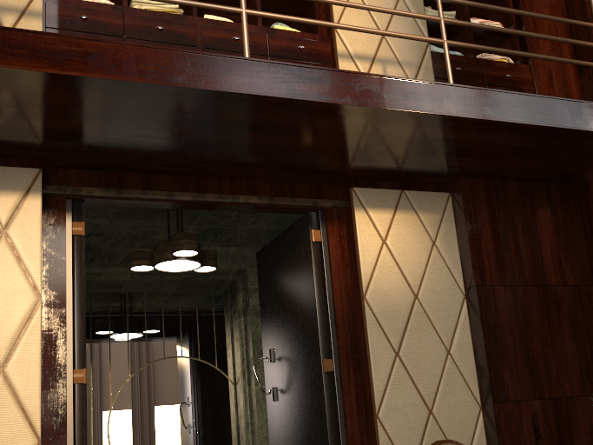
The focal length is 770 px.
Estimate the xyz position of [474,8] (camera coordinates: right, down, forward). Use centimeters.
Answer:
(119, -143, 514)

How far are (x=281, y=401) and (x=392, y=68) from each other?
196 centimetres

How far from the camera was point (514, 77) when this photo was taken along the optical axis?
15.5 feet

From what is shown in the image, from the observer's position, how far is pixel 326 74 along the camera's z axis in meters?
3.27

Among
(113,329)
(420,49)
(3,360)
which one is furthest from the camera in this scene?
(113,329)

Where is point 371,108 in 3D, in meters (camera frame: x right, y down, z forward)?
(0.32, -0.49, 3.30)

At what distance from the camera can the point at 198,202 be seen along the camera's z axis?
383cm

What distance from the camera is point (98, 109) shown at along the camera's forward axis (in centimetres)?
314

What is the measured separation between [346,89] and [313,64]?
3.35 ft

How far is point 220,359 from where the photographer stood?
5.44m

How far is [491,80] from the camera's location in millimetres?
4661

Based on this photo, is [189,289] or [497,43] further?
[189,289]

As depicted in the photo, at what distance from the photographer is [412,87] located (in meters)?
3.40

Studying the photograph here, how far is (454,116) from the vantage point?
343 cm

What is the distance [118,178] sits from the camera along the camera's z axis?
12.3ft

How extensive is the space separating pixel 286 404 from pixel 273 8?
2.26 meters

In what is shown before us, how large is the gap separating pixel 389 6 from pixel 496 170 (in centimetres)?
116

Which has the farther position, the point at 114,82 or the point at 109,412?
the point at 109,412

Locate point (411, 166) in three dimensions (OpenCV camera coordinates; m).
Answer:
(0.60, -0.29, 3.96)

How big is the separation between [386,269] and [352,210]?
1.18 ft

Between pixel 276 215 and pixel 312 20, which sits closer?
pixel 312 20

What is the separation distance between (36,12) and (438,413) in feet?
8.87

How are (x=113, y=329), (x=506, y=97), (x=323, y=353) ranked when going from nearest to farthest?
1. (x=506, y=97)
2. (x=323, y=353)
3. (x=113, y=329)
